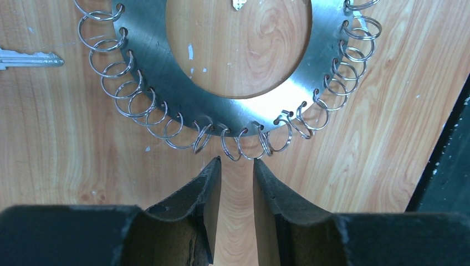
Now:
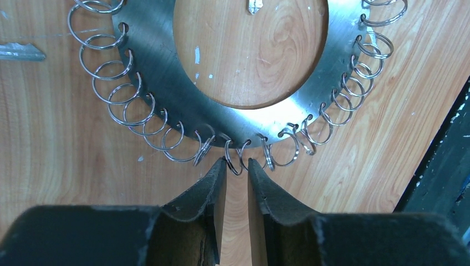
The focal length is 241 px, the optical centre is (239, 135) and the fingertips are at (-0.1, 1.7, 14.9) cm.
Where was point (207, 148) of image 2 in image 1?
[206, 137]
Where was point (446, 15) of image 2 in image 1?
out of view
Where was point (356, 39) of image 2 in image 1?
[343, 24]
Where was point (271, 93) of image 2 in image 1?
[263, 83]
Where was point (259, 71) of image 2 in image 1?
[249, 63]
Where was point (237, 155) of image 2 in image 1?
[235, 144]
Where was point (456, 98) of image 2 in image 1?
[467, 77]
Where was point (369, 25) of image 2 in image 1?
[354, 9]
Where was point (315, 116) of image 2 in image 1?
[309, 102]
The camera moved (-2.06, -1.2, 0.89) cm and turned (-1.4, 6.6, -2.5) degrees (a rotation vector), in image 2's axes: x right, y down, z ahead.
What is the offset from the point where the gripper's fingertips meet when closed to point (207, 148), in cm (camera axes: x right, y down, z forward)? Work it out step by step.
Match in image 1: (206, 137)
Lens distortion: small
With the camera's turn undone = (206, 137) rotated by (1.4, -6.6, 2.5) degrees = (177, 129)
Disparity in x = 177 - 207 = -30 px
Pixels from centre = 177 - 239 = -62 px
Depth = (focal length * move right - pixels from centre * move ahead) / disparity = (241 * (-2.06) - (-62) * 0.89) / (-30) = (-496.46 - (-55.18)) / (-30) = -441.28 / (-30) = 14.7 cm
Right of the camera = (x - centre x) * depth / focal length = (207 - 239) * 14.7 / 241 = -2.0 cm
Down from the camera = (y - centre y) * depth / focal length = (148 - 135) * 14.7 / 241 = 0.8 cm
From the fingertips = (right, down, depth) - fingertips = (-2.0, 0.8, 14.7) - (-0.1, 1.7, 14.9) = (-1.9, -0.9, -0.2) cm
If I closed now, would that point be between the fingertips? maybe
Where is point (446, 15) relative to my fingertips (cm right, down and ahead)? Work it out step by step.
Match in image 1: out of view, so can't triangulate
Depth ≈ 15.9 cm
Right of the camera ≈ 13.9 cm
Down from the camera ≈ -8.0 cm
From the fingertips = (right, down, depth) - fingertips = (13.9, -8.0, 15.9) - (-0.1, 1.7, 14.9) = (14.0, -9.7, 1.0) cm
If I closed now, would that point be between the fingertips? no
